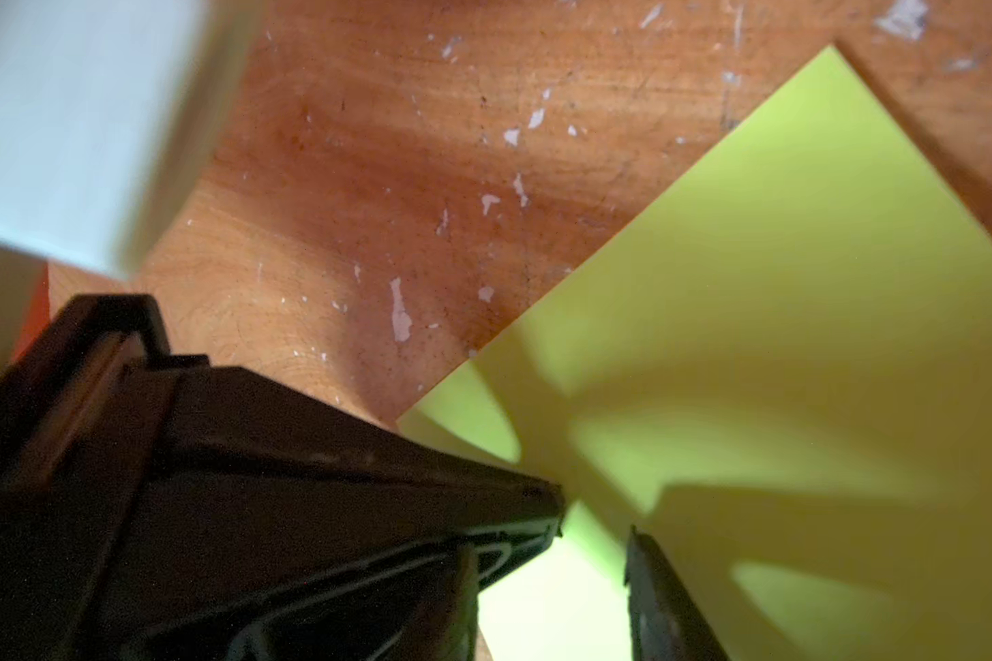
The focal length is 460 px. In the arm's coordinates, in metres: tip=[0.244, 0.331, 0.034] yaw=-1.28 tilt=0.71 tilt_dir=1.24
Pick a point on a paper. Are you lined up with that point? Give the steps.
Paper: pixel (800, 384)
Where the gripper would land if it went straight down: (600, 523)
Error right in the image ≈ 0.042 m
Error up in the image ≈ 0.038 m
Image right, in the arm's axes = (cos(yaw), sin(yaw)) = (cos(-1.28), sin(-1.28)) = (0.287, -0.958)
Image up, in the arm's axes = (-sin(yaw), cos(yaw)) = (0.958, 0.287)
Move = error right × image right + error up × image up = 0.042 × (0.287, -0.958) + 0.038 × (0.958, 0.287) = (0.048, -0.029) m
New position = tip + move = (0.244, 0.331) + (0.048, -0.029) = (0.292, 0.302) m
Distance to move = √(0.048² + (-0.029)²) = 0.056 m
Lined up (within 0.02 m)? 0.056 ≥ 0.02, so no
